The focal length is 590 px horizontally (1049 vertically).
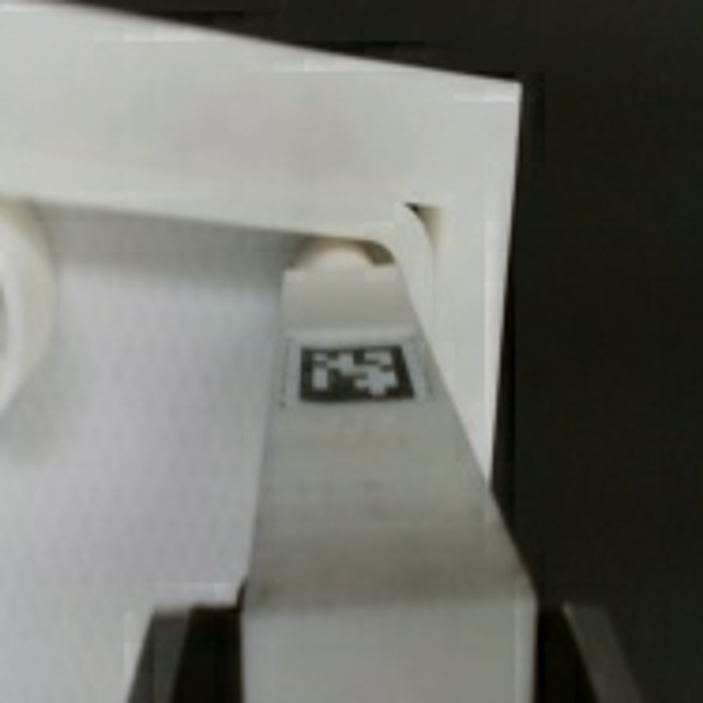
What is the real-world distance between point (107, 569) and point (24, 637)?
31 millimetres

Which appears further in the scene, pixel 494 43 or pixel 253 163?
pixel 494 43

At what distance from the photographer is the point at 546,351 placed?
8.15 inches

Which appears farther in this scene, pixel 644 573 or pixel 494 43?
pixel 644 573

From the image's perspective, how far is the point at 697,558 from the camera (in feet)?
0.741

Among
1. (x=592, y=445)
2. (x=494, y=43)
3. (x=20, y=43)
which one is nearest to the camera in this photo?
(x=20, y=43)

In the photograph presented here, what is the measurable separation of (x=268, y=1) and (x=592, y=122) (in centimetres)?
10.7

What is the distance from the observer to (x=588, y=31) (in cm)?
19.3

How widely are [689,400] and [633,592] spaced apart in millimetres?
45

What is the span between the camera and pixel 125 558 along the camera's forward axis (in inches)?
7.86

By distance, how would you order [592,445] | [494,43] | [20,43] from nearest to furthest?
[20,43] → [494,43] → [592,445]

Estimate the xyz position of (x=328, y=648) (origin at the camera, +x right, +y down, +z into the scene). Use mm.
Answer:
(-3, 19, 67)

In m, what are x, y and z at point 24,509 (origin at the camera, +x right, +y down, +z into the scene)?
(-0.107, 0.029, 0.193)

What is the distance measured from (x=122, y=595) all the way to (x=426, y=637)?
0.531ft

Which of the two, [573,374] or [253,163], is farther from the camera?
[573,374]

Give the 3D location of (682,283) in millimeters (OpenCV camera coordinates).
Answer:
(115, -13, 209)

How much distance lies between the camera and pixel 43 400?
189mm

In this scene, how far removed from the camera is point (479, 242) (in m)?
0.170

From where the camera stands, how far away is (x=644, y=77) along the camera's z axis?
197 millimetres

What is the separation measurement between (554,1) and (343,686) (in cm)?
16.2

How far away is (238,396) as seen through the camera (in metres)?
0.196

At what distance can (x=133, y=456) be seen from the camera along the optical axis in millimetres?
195

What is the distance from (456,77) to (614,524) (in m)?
0.117
